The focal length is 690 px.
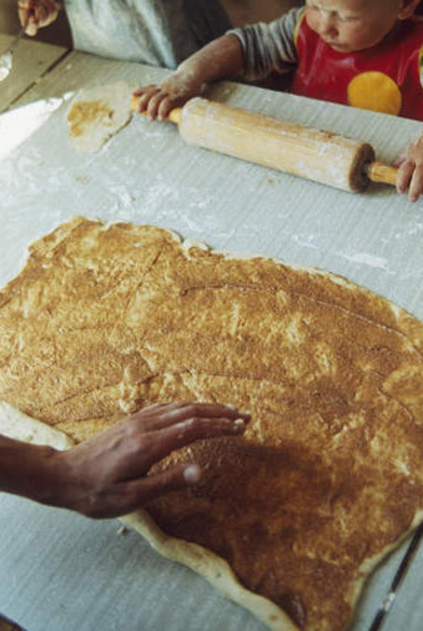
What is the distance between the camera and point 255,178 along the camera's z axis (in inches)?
38.5

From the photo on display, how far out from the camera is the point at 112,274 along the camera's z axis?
92 cm

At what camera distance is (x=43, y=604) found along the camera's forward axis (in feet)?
2.25

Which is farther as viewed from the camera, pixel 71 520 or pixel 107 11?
pixel 107 11

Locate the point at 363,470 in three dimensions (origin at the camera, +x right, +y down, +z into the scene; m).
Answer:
(0.15, 0.15, 0.69)

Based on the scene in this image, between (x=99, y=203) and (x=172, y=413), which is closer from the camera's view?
(x=172, y=413)

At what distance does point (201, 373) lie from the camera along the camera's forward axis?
797mm

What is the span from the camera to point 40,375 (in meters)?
0.85

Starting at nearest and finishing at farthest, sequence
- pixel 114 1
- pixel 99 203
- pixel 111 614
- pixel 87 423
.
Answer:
1. pixel 111 614
2. pixel 87 423
3. pixel 99 203
4. pixel 114 1

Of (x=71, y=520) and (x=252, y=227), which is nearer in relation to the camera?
(x=71, y=520)

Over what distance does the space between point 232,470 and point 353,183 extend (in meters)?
0.42

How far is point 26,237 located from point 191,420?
45cm

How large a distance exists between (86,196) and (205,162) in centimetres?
19

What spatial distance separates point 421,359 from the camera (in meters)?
0.75

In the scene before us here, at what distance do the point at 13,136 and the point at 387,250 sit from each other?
26.2 inches

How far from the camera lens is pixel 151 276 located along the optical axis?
0.90 metres

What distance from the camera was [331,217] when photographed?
2.99 ft

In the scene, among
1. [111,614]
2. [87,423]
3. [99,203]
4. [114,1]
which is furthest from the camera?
[114,1]

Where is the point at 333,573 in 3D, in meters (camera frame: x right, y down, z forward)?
(0.11, 0.23, 0.64)

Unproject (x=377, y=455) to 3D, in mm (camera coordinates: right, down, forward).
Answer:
(165, 138, 699)

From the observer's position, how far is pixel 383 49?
106cm

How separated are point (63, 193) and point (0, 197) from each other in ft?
0.34

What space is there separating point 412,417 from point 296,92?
2.27 feet
